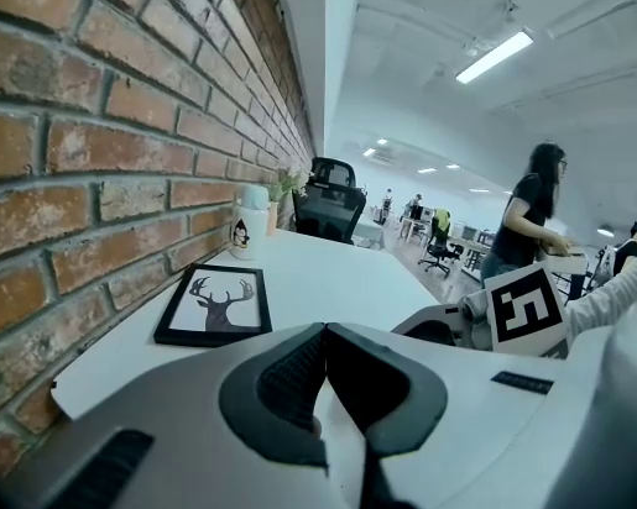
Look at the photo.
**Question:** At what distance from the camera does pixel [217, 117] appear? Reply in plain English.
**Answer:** Estimated at 27.7 centimetres.

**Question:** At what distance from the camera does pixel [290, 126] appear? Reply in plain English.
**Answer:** Estimated at 78.1 centimetres.

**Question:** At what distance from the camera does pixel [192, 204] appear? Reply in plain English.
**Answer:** Estimated at 29.9 centimetres.

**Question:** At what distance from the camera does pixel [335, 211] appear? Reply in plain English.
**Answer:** Estimated at 110.7 centimetres.

